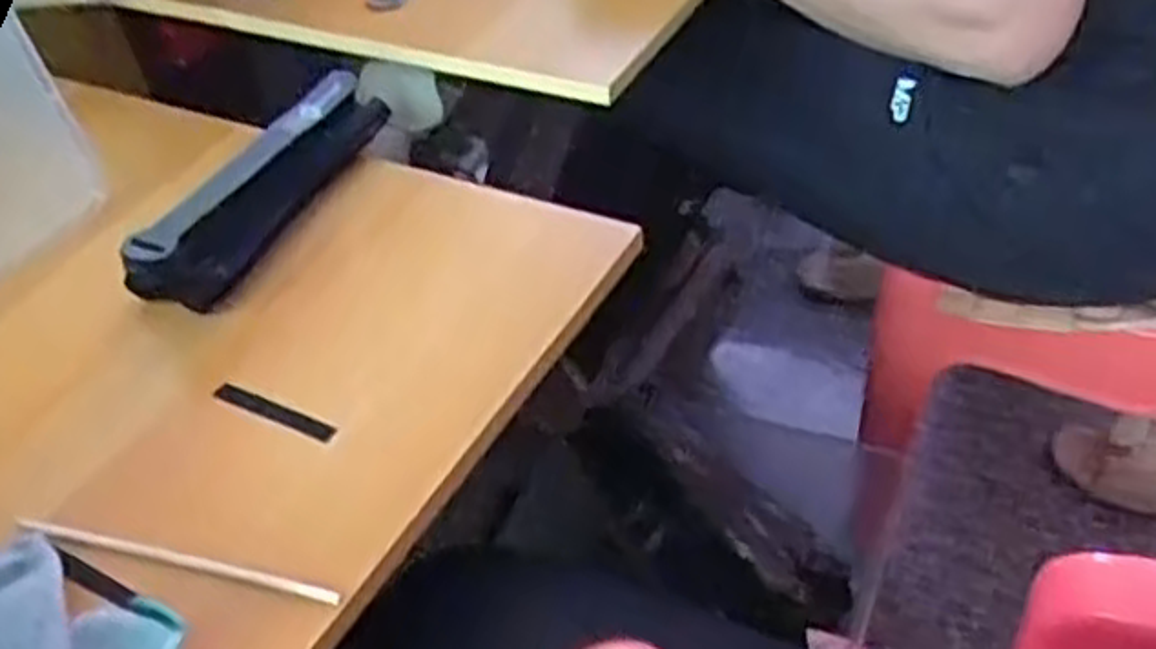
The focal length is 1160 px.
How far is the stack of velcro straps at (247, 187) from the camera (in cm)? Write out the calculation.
Edges: (128, 291), (355, 74)
Actual size ≈ 18.2 cm
Size in the image = √((355 − 128)² + (291 − 74)²) = 314 px
Depth = focal length × actual size / size in the image = 1160 × 18.2 / 314 = 67.2 cm
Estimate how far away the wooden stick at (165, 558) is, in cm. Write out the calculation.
Edges: (18, 522), (340, 599)
Actual size ≈ 14.7 cm
Size in the image = √((340 − 18)² + (599 − 522)²) = 331 px
Depth = focal length × actual size / size in the image = 1160 × 14.7 / 331 = 51.5 cm
